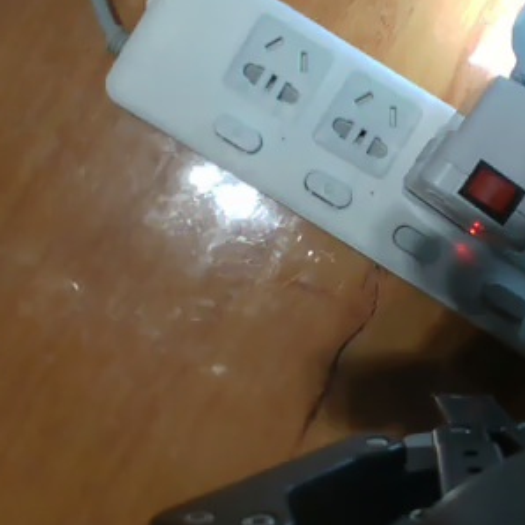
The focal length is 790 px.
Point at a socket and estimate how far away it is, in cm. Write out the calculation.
Location: (370, 120)
Endpoints: (331, 101), (402, 144)
Span in pixels = √((402 - 331)² + (144 - 101)²) = 83 px
Physical span ≈ 3.4 cm
Distance from the camera = focal length · physical span / span in pixels = 790 · 3.4 / 83 = 32.4 cm
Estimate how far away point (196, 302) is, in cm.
36.4
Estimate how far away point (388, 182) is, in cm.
33.1
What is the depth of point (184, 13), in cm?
33.0
